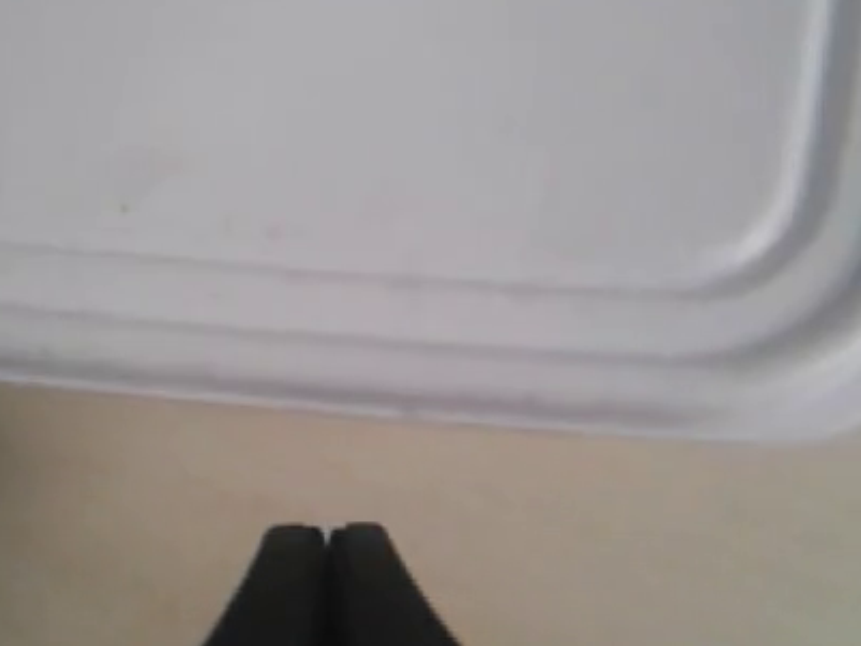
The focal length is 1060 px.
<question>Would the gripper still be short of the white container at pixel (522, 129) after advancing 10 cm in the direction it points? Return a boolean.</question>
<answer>false</answer>
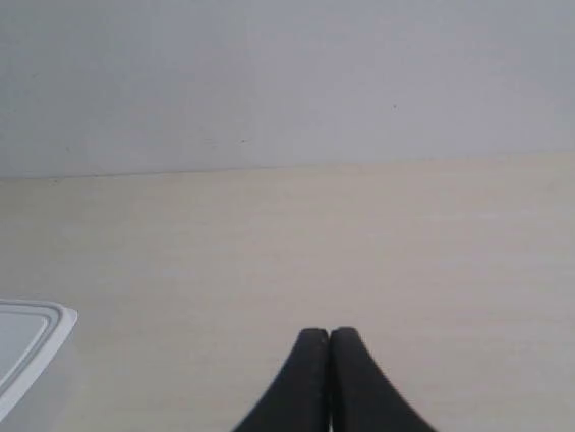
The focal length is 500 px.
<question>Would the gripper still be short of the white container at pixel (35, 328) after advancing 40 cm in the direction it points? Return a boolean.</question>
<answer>false</answer>
